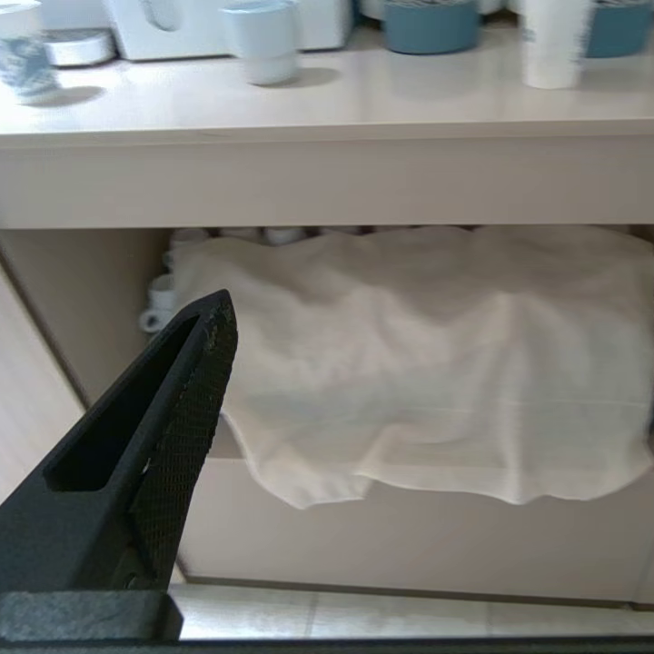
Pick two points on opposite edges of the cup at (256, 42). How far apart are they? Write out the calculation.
Real size ≈ 7.5 cm
Opposite edges: (228, 45), (300, 38)
Apparent size = √((300 − 228)² + (45 − 38)²) = 72 px
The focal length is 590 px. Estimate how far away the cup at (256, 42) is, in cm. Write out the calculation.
Depth = focal length × real size ÷ apparent size = 590 × 7.5 ÷ 72 = 61.5 cm
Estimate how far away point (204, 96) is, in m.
0.61
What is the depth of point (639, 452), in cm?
80.6
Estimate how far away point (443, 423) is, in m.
0.83
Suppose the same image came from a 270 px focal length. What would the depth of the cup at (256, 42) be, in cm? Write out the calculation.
Depth = focal length × real size ÷ apparent size = 270 × 7.5 ÷ 72 = 28.1 cm
